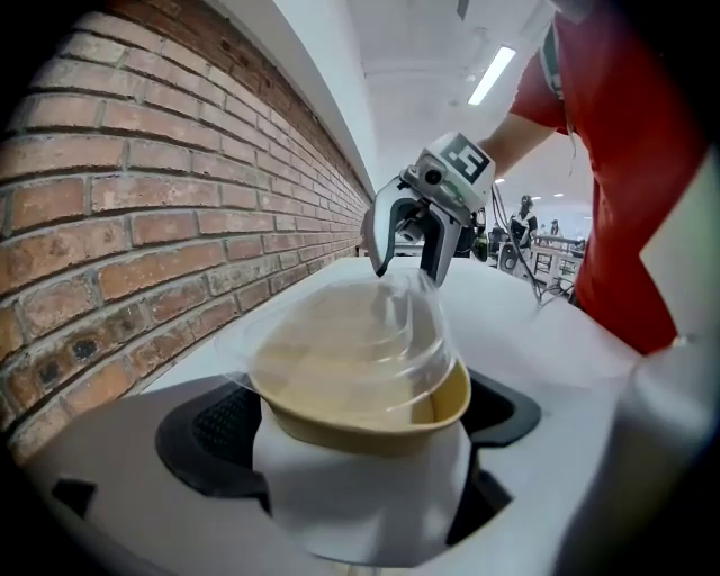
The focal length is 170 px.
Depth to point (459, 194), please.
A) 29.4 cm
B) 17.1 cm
B
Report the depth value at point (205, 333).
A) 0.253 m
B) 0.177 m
A
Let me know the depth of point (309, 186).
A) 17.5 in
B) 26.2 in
B
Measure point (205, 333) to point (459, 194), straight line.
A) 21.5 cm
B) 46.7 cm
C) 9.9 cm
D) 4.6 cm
B
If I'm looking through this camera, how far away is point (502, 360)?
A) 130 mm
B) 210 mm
A
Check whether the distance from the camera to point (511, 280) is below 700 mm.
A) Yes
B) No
A
